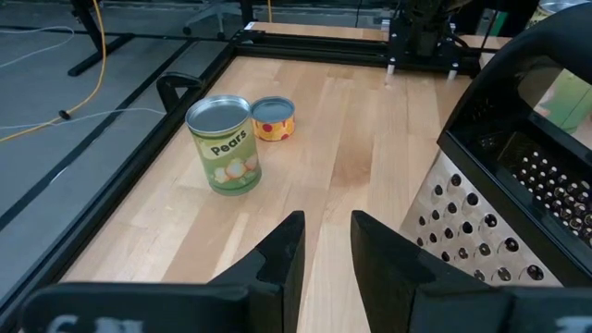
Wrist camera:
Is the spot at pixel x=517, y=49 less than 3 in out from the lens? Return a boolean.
false
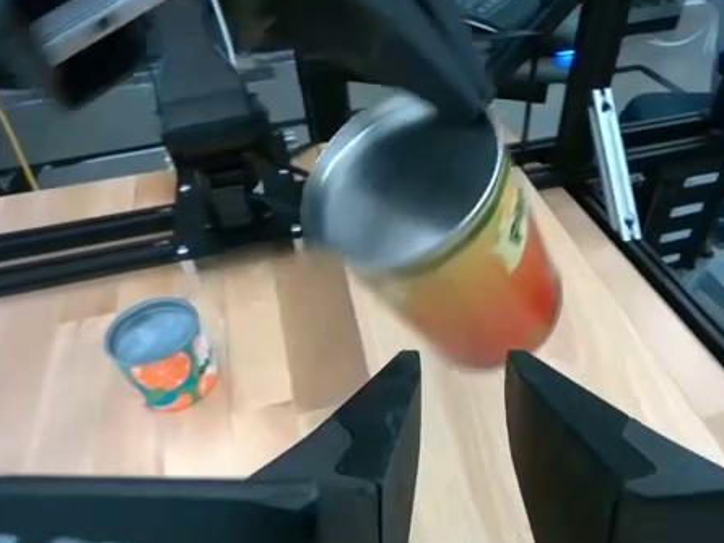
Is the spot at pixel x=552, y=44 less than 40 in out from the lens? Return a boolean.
true
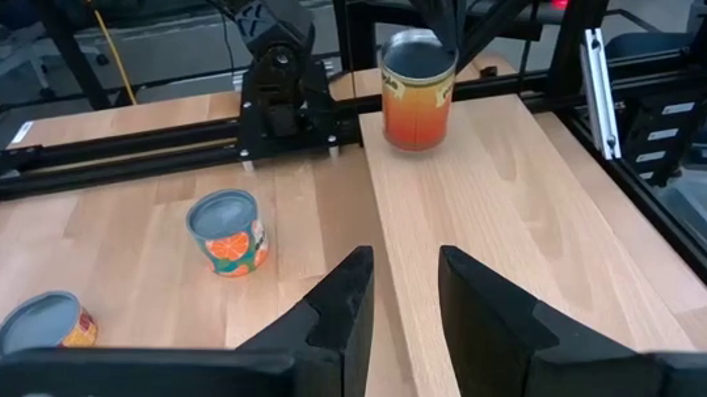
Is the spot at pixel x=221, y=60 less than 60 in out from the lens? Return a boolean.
false
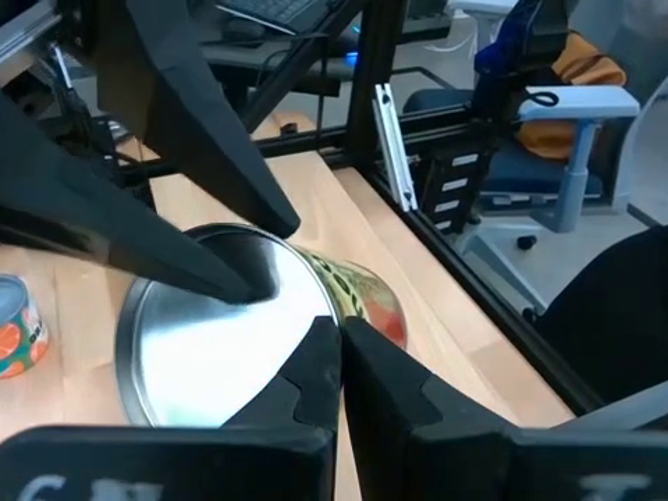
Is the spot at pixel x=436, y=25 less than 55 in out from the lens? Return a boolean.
false
